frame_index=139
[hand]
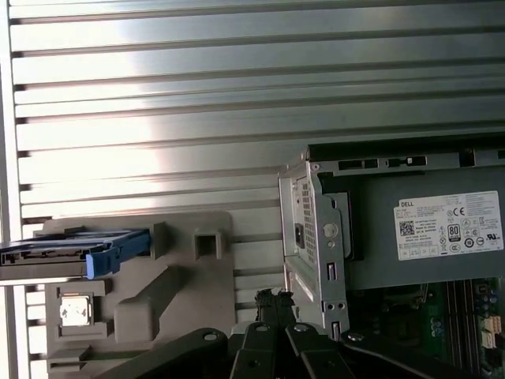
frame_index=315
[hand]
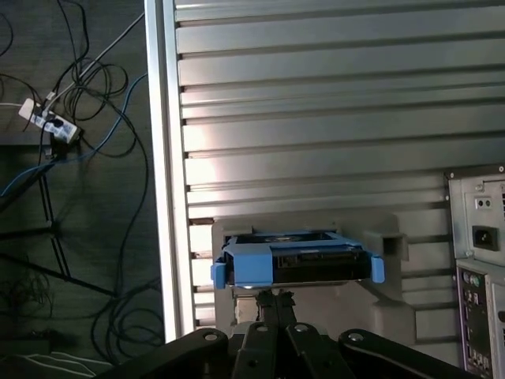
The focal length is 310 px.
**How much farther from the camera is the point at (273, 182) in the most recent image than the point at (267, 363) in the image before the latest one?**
280 mm.

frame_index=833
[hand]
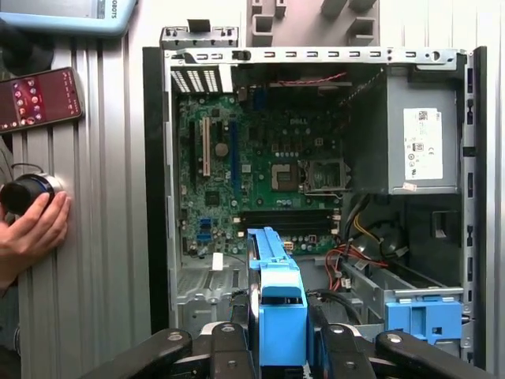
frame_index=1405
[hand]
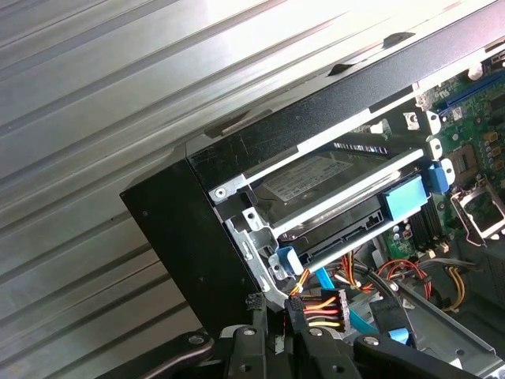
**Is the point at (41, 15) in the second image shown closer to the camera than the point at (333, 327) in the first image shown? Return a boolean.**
False

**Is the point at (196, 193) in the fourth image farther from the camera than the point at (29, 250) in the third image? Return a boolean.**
False

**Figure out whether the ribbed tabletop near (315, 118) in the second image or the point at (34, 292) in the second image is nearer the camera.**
The ribbed tabletop near (315, 118) in the second image.

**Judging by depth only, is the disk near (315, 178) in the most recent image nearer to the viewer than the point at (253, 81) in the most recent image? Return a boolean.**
True

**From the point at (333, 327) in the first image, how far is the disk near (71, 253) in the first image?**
186 mm.

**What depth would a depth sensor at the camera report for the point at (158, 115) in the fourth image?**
311 mm.

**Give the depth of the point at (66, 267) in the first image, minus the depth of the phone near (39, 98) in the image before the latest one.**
-260 mm.

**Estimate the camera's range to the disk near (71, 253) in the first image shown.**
216 mm.

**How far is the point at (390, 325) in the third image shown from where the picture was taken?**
334 mm.

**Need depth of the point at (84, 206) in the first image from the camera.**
367 mm.

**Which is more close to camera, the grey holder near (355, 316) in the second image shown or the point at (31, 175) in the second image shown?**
The grey holder near (355, 316) in the second image shown.

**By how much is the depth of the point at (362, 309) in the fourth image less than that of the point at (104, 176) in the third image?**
156 mm.

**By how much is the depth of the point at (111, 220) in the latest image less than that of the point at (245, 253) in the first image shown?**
49 mm.

